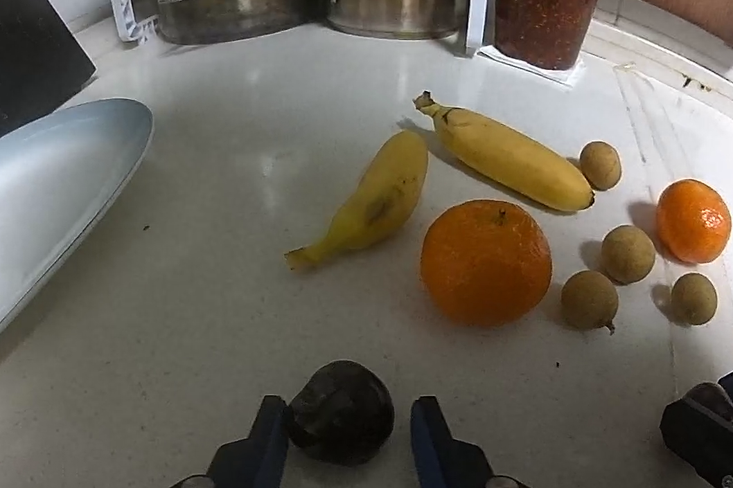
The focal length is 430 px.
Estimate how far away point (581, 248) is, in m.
0.18
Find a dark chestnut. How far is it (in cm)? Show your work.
Position in the image: (342, 422)
Endpoints: (308, 457), (376, 375)
Apparent size = √((376 − 308)² + (457 − 375)²) = 107 px
Actual size ≈ 2.9 cm
Depth = focal length × actual size ÷ apparent size = 430 × 2.9 ÷ 107 = 11.7 cm
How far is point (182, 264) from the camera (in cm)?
17.3
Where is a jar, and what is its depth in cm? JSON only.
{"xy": [545, 3], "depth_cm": 27.3}
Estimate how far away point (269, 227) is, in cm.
18.6
